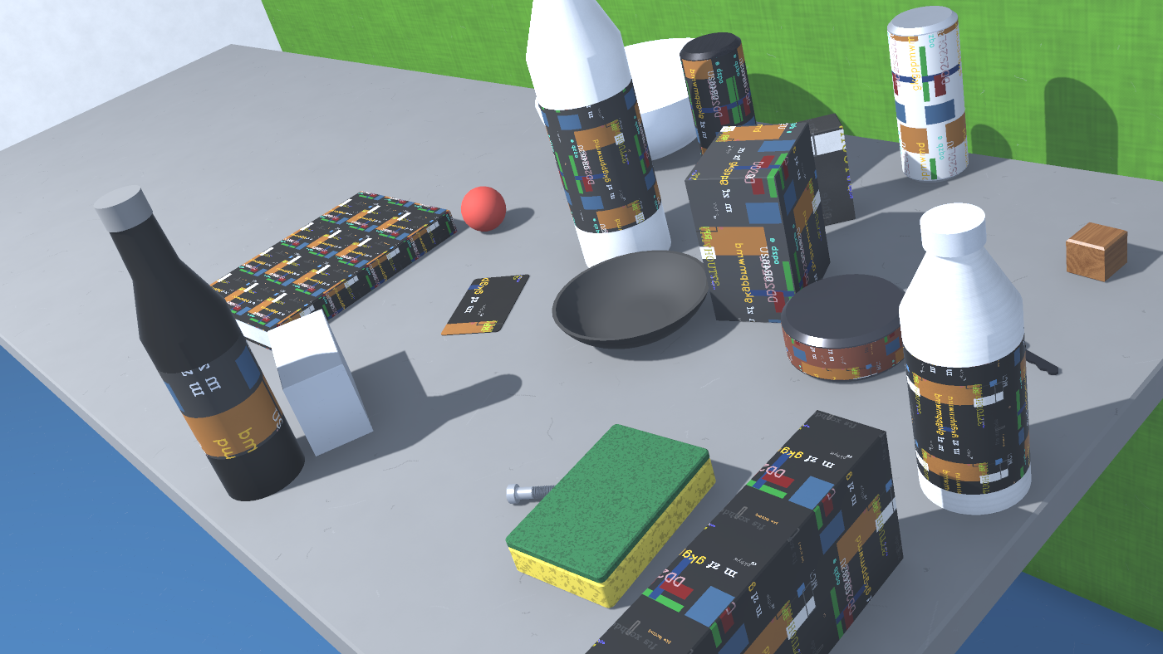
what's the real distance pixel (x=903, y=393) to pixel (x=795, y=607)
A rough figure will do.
230 millimetres
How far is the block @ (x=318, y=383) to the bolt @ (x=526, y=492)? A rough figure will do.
185 millimetres
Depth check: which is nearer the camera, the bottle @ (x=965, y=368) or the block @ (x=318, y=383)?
The bottle
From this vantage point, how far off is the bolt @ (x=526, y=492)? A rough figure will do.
692 millimetres
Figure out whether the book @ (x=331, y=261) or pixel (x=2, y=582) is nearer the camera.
The book @ (x=331, y=261)
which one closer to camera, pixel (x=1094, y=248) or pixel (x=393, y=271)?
Pixel (x=1094, y=248)
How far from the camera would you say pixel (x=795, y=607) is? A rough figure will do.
508 millimetres
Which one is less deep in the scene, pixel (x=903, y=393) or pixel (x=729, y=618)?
Pixel (x=729, y=618)
